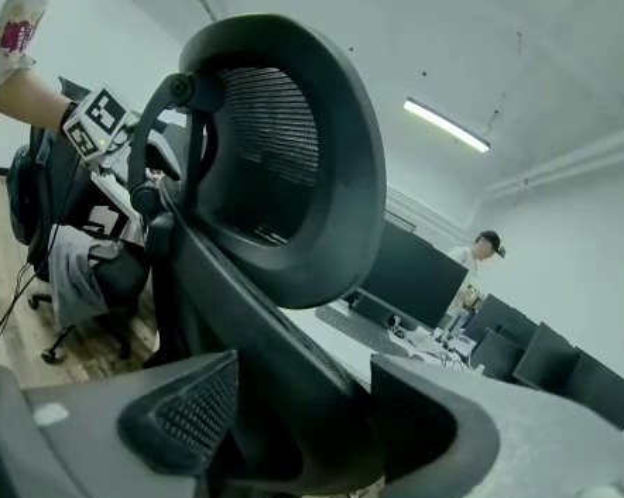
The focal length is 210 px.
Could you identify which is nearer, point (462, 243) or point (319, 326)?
point (319, 326)

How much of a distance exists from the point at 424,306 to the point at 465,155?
3102 mm

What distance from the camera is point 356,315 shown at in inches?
35.99

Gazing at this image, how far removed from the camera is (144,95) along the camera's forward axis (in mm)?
1998

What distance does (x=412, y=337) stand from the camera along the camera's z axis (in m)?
0.964

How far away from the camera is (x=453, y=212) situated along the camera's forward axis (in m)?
2.979

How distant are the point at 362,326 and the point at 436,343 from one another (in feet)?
1.795

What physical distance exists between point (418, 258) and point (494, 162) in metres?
3.087

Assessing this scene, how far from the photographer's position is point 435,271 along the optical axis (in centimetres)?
81.4

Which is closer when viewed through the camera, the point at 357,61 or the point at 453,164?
the point at 357,61

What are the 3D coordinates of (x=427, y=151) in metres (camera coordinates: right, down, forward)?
(1.809, -1.527, 2.979)

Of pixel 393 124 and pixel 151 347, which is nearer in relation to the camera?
pixel 151 347

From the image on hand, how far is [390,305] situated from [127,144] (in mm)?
944

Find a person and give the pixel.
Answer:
(480, 251)

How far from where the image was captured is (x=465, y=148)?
2613mm

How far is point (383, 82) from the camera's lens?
252.3cm

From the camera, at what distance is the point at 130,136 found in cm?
23.5

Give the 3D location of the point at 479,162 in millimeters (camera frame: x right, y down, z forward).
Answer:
(2519, -1297, 2641)
